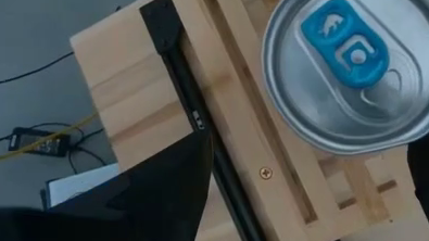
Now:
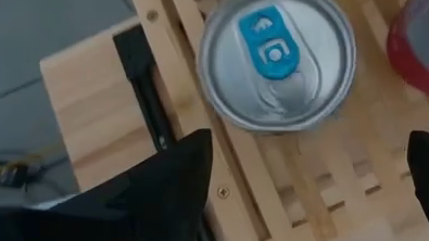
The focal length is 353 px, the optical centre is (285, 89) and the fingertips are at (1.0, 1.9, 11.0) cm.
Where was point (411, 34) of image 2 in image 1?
out of view
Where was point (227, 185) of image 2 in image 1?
[269, 165]
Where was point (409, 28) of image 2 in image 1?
out of view
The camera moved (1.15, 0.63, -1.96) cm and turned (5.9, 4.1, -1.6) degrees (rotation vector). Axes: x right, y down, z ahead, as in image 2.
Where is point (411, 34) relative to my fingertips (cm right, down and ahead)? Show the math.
Same point in image 1: out of view, so can't triangulate
Depth ≈ 18.6 cm
Right of the camera = (x - centre x) * depth / focal length = (411 - 285) * 18.6 / 353 = 6.6 cm
Down from the camera = (y - centre y) * depth / focal length = (34 - 89) * 18.6 / 353 = -2.9 cm
Offset = (right, down, depth) - fingertips = (6.6, -2.9, 18.6) - (1.0, 1.9, 11.0) = (5.6, -4.8, 7.6) cm
Would closing now pinch that exact spot? no
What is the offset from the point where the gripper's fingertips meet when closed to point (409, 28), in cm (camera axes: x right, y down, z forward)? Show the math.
Same point in image 1: out of view, so can't triangulate
Depth ≈ 18.6 cm
Right of the camera = (x - centre x) * depth / focal length = (409 - 285) * 18.6 / 353 = 6.5 cm
Down from the camera = (y - centre y) * depth / focal length = (28 - 89) * 18.6 / 353 = -3.2 cm
Offset = (right, down, depth) - fingertips = (6.5, -3.2, 18.6) - (1.0, 1.9, 11.0) = (5.5, -5.1, 7.6) cm
Would closing now pinch that exact spot? no
